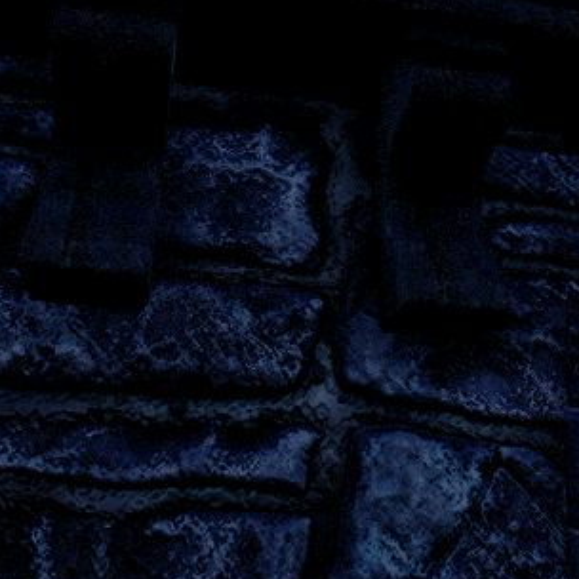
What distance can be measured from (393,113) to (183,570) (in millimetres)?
1402

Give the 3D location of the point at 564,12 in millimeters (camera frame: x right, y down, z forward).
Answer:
(852, -867, 1917)

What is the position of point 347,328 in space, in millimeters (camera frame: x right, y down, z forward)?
(166, 112, 1807)

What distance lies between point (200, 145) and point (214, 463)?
0.98 meters

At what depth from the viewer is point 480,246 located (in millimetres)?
1854

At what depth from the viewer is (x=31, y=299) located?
1.62 m

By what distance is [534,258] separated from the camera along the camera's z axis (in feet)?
6.76

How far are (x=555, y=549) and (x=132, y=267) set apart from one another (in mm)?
1350

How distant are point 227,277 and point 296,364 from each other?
1.06ft

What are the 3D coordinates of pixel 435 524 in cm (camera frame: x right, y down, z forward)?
(38, 62, 165)

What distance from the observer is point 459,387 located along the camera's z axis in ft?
5.97

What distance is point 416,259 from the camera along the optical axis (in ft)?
5.74

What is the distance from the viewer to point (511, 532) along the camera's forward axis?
5.55 ft

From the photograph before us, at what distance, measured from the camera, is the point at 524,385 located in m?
1.87

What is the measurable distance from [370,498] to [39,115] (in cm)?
149

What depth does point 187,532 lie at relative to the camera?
150cm

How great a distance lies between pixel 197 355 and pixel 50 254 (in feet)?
1.55

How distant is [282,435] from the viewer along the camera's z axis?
1.64m

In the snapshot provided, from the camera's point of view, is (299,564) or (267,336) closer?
(299,564)

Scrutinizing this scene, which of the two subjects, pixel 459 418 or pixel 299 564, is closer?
pixel 299 564
